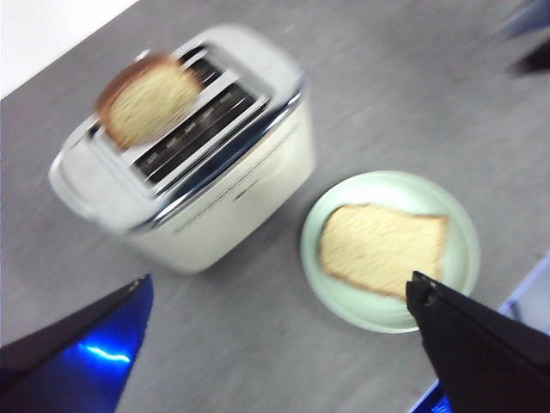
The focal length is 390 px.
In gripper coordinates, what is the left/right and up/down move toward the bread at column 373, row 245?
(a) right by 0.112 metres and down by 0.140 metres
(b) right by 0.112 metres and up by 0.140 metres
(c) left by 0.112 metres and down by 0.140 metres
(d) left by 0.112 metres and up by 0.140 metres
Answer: a
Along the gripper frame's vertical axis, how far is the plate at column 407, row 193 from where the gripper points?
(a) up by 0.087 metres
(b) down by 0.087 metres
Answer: b
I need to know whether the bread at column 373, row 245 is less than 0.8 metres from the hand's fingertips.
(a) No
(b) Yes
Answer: b
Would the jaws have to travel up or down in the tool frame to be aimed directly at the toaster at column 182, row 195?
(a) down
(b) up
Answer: a
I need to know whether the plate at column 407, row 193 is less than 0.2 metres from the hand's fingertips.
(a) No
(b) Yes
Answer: a
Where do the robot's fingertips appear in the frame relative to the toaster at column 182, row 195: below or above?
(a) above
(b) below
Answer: b
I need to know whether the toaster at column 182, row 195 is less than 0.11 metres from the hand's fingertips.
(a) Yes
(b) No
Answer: b
